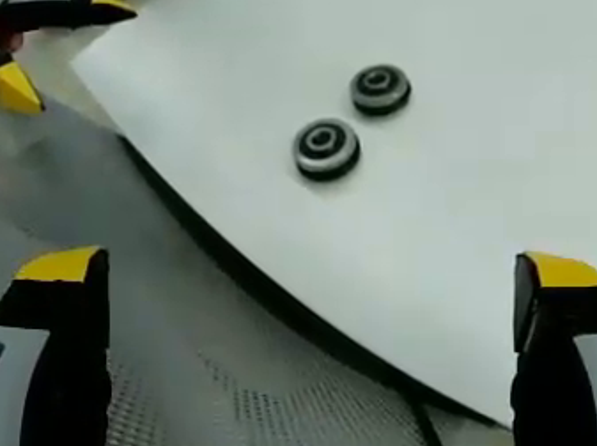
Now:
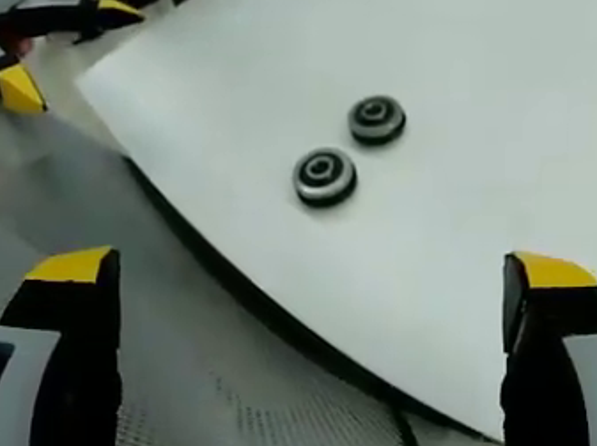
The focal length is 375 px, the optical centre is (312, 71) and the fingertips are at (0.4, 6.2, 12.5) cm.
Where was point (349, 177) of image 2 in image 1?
[352, 149]
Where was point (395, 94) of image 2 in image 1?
[399, 64]
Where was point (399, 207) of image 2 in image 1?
[402, 182]
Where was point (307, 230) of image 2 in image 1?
[308, 205]
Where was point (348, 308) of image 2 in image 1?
[351, 289]
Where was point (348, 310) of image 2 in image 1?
[352, 291]
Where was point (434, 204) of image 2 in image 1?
[440, 177]
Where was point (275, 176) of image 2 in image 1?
[274, 149]
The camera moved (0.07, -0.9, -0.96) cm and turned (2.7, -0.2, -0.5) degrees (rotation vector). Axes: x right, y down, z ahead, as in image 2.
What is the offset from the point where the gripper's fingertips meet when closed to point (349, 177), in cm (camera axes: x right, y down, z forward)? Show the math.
Same point in image 1: (352, 149)
Lens distortion: small
With the camera's turn undone = (352, 149) rotated by (-2.7, 0.2, 0.5) degrees = (353, 168)
Shift in y = 168 - 177 = -9 px, too small to triangulate
Estimated depth ≈ 23.9 cm
Right of the camera ≈ 2.4 cm
Down from the camera ≈ 7.0 cm
Offset = (right, down, depth) - fingertips = (2.4, 7.0, 23.9) - (0.4, 6.2, 12.5) = (2.0, 0.8, 11.4) cm
If I closed now, would that point be between the fingertips? no
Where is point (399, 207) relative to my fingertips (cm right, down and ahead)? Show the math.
Same point in image 1: (402, 182)
Lens distortion: small
With the camera's turn undone = (402, 182) rotated by (-2.7, 0.2, 0.5) degrees = (404, 202)
Shift in x = 404 - 399 = 5 px, too small to triangulate
Estimated depth ≈ 22.6 cm
Right of the camera ≈ 5.6 cm
Down from the camera ≈ 8.8 cm
Offset = (right, down, depth) - fingertips = (5.6, 8.8, 22.6) - (0.4, 6.2, 12.5) = (5.2, 2.6, 10.1) cm
If I closed now, would that point be between the fingertips? no
